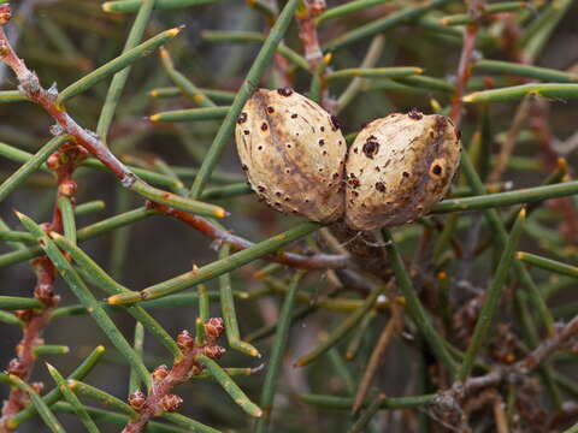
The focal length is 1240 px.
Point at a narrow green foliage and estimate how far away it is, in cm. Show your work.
Pixel: (217, 266)
Edges: (108, 302), (318, 225)
Apparent size = √((318 - 108)² + (302 - 225)²) = 224 px
Physical size ≈ 4.2 cm
Depth = focal length · physical size / apparent size = 1240 · 4.2 / 224 = 23.2 cm
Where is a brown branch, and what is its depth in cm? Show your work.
Pixel: (245, 243)
Edges: (148, 205), (343, 267)
Apparent size = √((343 - 148)² + (267 - 205)²) = 205 px
Physical size ≈ 4.4 cm
Depth = focal length · physical size / apparent size = 1240 · 4.4 / 205 = 26.6 cm
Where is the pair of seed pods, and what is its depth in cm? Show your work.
Pixel: (341, 172)
Edges: (237, 146), (452, 177)
Apparent size = √((452 - 237)² + (177 - 146)²) = 217 px
Physical size ≈ 3.9 cm
Depth = focal length · physical size / apparent size = 1240 · 3.9 / 217 = 22.3 cm
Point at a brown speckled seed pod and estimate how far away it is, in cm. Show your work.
Pixel: (293, 154)
Edges: (257, 90), (330, 220)
Apparent size = √((330 - 257)² + (220 - 90)²) = 149 px
Physical size ≈ 2.7 cm
Depth = focal length · physical size / apparent size = 1240 · 2.7 / 149 = 22.5 cm
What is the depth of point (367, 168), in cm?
22.3
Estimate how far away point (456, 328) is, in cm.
29.5
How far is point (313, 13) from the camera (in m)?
0.29
